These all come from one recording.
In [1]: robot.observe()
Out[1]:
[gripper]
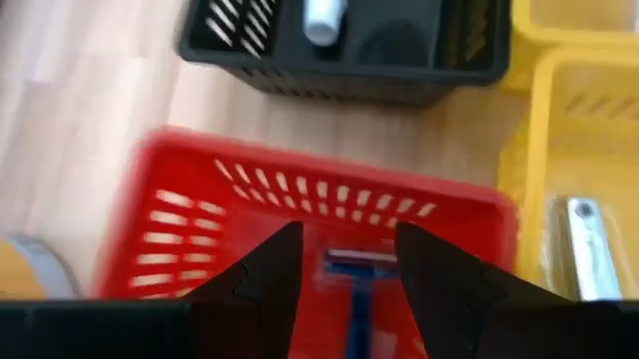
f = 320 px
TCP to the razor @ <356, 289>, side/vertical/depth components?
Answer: 0.4 centimeters to the right, 3.6 centimeters down, 1.9 centimeters forward.
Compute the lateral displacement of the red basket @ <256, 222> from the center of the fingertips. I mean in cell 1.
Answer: 4.1 centimeters to the left.
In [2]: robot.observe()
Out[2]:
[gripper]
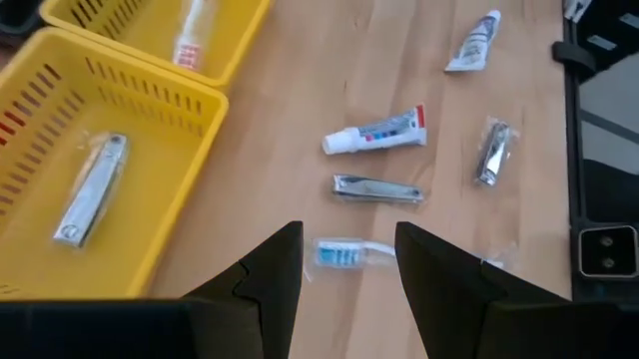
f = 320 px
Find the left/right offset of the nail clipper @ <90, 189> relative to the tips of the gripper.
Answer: 15.8 centimeters to the left.
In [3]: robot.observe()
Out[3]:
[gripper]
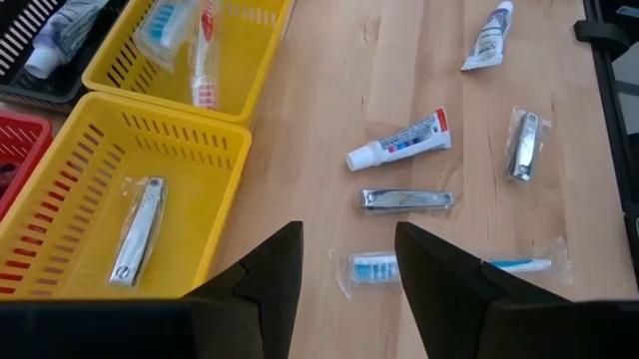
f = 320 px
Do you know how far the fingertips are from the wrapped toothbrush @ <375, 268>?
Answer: About 13.2 centimeters.
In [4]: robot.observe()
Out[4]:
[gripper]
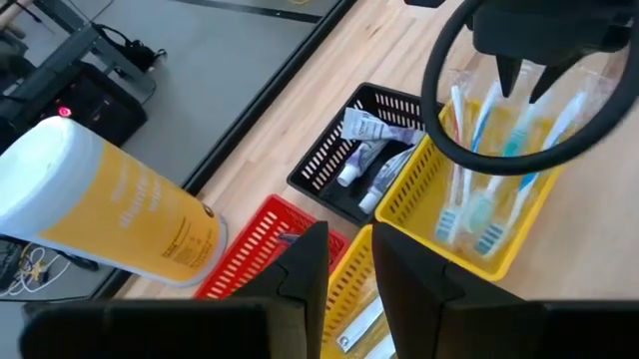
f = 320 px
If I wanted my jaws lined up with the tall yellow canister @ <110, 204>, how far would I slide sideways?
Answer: 19.7 centimeters to the left.
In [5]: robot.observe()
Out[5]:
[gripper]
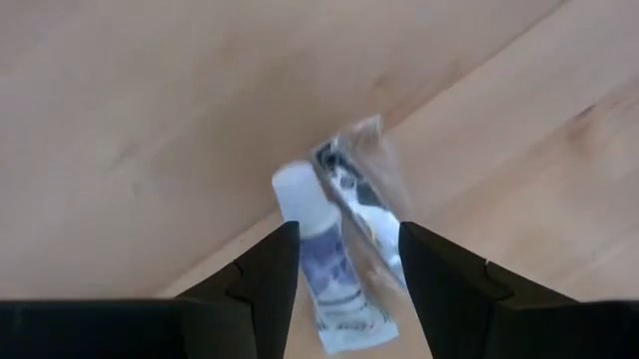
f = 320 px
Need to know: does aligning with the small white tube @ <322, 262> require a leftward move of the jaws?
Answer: Yes.
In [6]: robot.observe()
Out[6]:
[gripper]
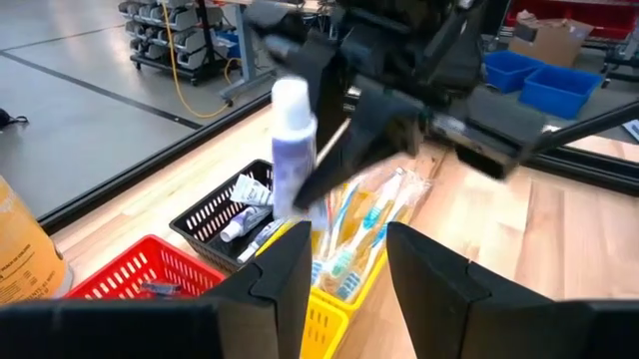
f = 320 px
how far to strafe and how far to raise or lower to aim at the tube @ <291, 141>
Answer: 2.5 centimeters to the left, 2.1 centimeters up.
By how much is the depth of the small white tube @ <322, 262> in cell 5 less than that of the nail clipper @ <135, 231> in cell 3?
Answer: 9.4 centimeters.
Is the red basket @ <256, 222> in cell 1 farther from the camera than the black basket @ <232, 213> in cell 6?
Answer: No.
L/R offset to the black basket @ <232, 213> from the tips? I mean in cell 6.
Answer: 13.1 centimeters to the left.
